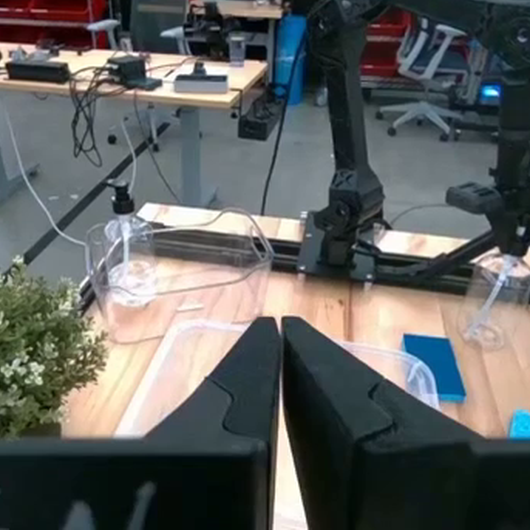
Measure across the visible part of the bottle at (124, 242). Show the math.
True span ≈ 6.5 cm
Endpoints: (107, 244), (152, 241)
Apparent span = √((152 - 107)² + (244 - 241)²) = 45 px
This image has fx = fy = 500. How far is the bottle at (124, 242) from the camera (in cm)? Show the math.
Distance from the camera = focal length × true span / apparent span = 500 × 6.5 / 45 = 72.2 cm
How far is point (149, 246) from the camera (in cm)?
74.1
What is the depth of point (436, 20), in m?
0.579
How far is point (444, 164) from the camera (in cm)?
336.5
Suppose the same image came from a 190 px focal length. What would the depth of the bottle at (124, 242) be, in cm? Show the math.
Distance from the camera = focal length × true span / apparent span = 190 × 6.5 / 45 = 27.4 cm
